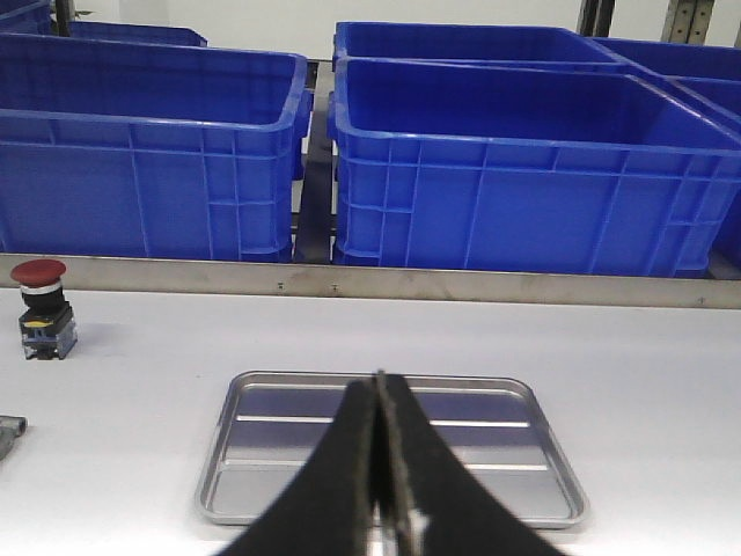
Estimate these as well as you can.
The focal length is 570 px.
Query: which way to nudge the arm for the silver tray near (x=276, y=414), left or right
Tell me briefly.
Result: I'm going with left.
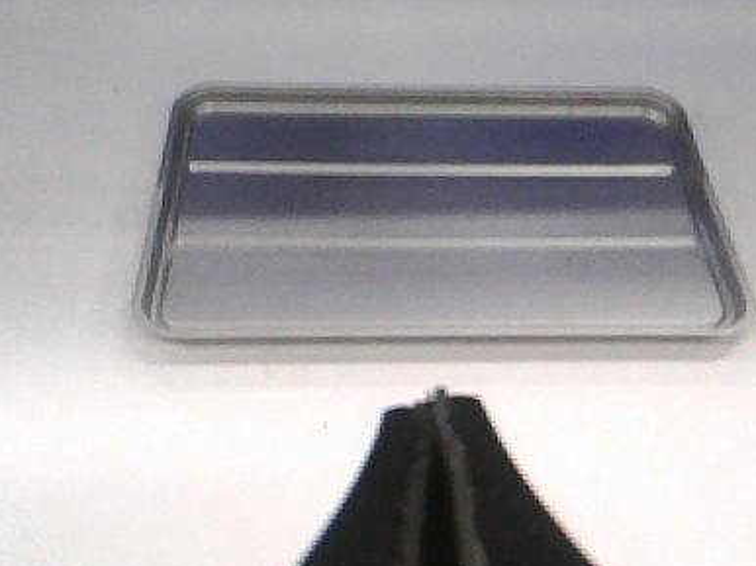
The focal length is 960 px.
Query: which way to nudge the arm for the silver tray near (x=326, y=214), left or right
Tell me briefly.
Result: I'm going with left.
